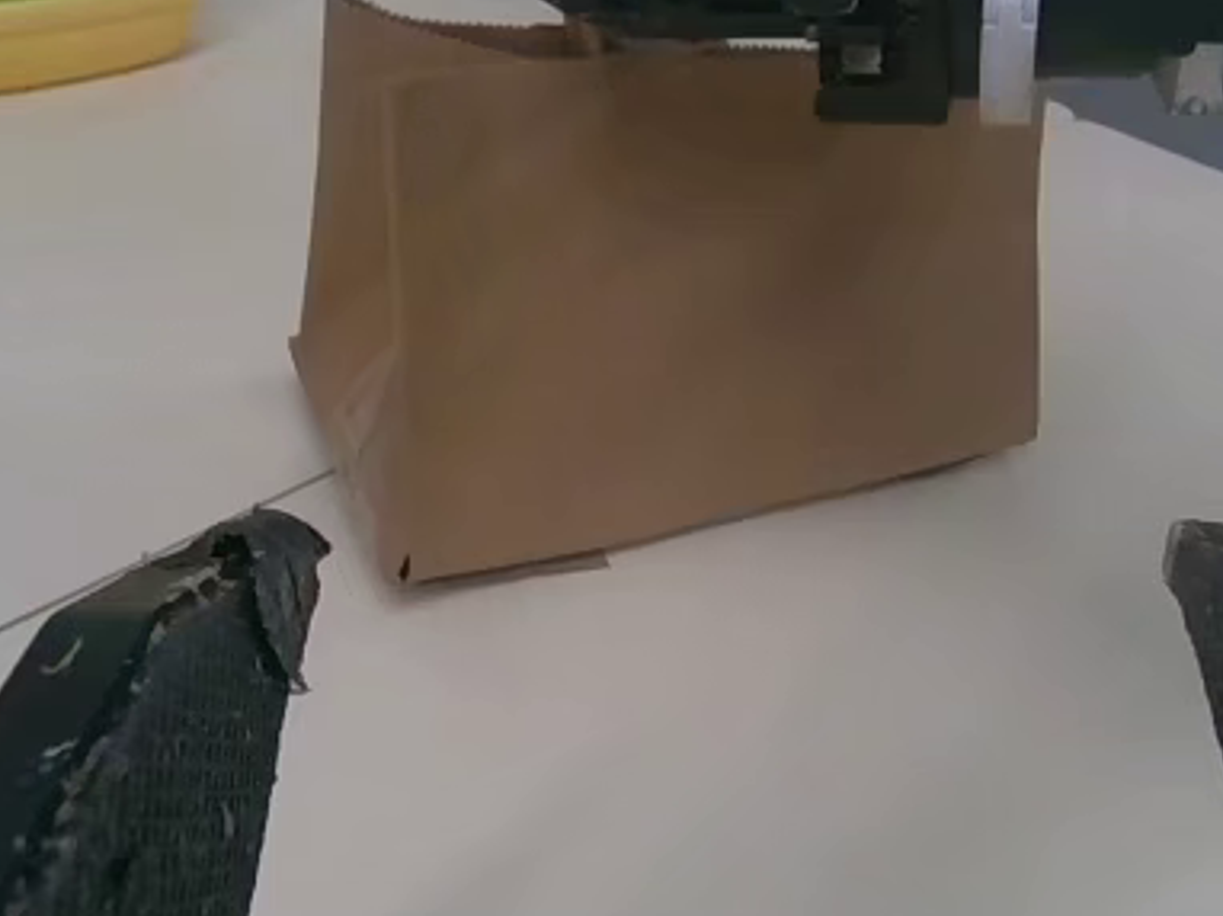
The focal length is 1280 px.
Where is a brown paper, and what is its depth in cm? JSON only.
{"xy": [629, 302], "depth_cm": 30.2}
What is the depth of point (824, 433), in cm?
34.6
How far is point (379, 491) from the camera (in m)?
0.295
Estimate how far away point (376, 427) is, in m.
0.290
